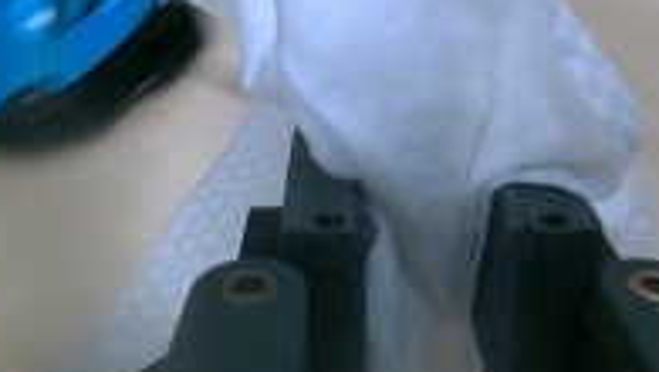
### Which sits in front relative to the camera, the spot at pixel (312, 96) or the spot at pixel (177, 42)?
the spot at pixel (312, 96)

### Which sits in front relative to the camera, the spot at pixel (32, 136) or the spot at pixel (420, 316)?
the spot at pixel (420, 316)

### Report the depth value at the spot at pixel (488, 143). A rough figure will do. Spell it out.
eighty-eight millimetres

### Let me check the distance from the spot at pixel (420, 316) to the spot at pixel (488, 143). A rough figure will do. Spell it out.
twenty-four millimetres

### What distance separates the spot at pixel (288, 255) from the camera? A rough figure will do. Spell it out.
seventy-five millimetres

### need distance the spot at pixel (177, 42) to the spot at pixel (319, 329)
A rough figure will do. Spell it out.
eighty-six millimetres

